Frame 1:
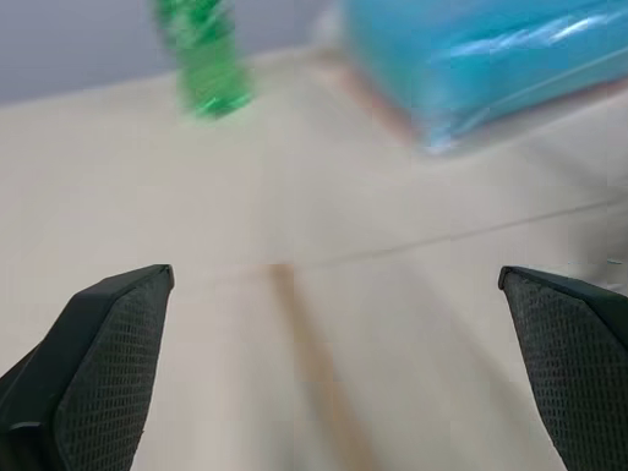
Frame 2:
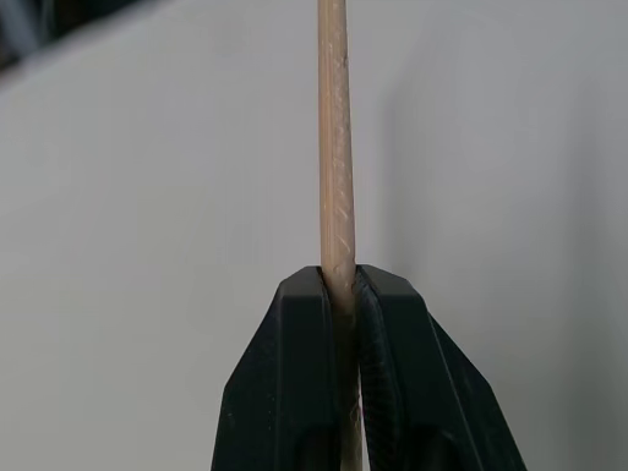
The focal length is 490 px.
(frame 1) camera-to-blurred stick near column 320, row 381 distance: 20.7 cm
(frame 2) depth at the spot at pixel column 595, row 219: 18.2 cm
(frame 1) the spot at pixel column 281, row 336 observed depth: 23.0 cm
